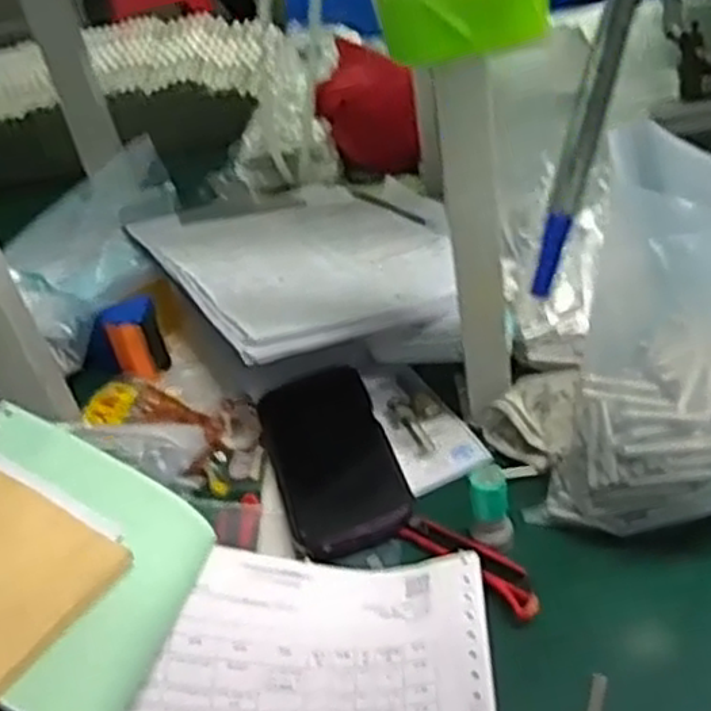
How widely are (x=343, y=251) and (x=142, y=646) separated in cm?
39.9

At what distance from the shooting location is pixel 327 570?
20.60 inches

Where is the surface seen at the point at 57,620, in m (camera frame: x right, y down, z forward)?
(-0.145, 0.132, 0.437)

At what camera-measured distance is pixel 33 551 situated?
456 millimetres

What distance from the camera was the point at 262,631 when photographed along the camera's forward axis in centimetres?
49.0

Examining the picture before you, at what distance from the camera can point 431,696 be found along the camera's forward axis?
45.3 cm

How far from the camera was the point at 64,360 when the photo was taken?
29.87 inches

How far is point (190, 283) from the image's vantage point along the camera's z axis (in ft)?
2.279

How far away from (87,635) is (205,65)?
2.688ft

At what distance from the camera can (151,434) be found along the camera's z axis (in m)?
0.582

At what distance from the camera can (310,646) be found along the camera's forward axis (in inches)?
19.22

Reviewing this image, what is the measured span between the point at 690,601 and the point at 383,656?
19.0 centimetres

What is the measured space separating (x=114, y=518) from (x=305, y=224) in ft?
1.334

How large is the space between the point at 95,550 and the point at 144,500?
4.1cm

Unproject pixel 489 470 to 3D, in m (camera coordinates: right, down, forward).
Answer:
(0.078, 0.068, 0.501)

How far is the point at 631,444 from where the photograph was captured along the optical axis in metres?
0.475

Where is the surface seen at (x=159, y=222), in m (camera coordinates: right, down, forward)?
(-0.175, -0.116, 0.851)

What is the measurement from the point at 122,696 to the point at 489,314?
12.37 inches
